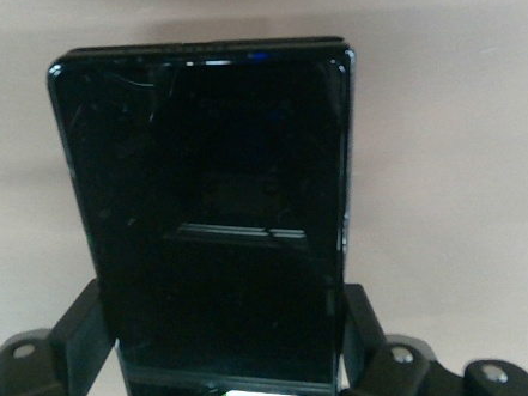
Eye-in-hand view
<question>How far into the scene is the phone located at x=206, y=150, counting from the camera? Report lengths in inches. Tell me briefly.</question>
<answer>Looking through the camera, the phone located at x=206, y=150 is about 4.3 inches away.</answer>
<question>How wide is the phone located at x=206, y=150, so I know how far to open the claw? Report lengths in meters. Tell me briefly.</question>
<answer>The phone located at x=206, y=150 is roughly 0.068 meters across.</answer>
